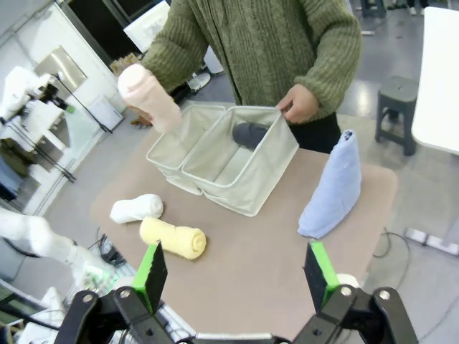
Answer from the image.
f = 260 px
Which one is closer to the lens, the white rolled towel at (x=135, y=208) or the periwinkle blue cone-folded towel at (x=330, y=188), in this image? periwinkle blue cone-folded towel
